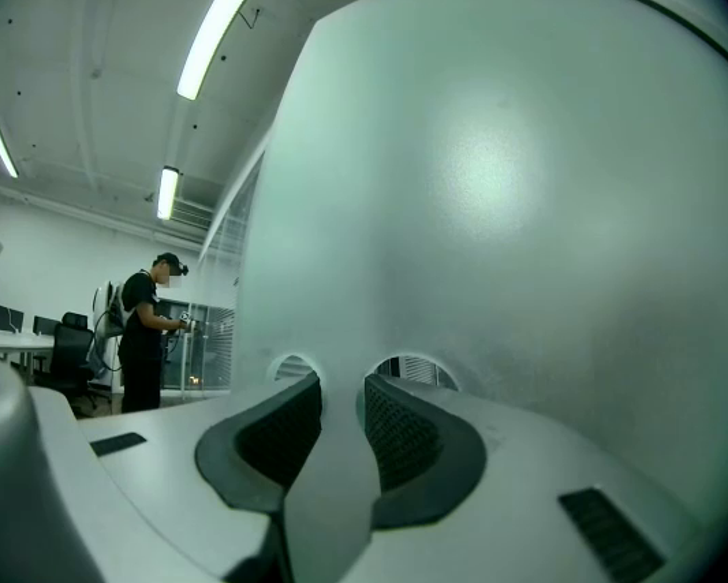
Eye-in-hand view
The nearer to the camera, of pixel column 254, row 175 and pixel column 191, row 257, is pixel column 254, row 175.
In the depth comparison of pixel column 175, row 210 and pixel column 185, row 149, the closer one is pixel column 185, row 149.
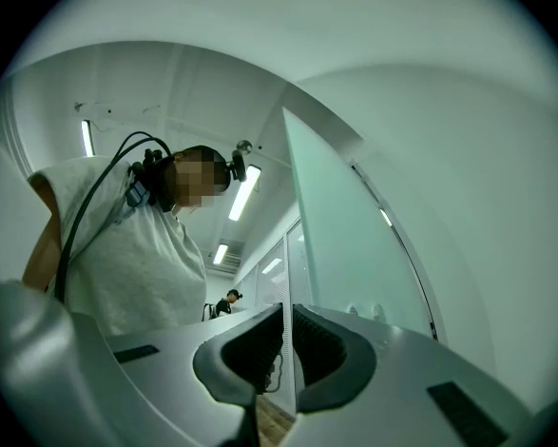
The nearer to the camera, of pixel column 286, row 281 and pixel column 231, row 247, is pixel column 286, row 281.
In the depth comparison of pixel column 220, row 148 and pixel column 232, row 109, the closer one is pixel column 232, row 109.
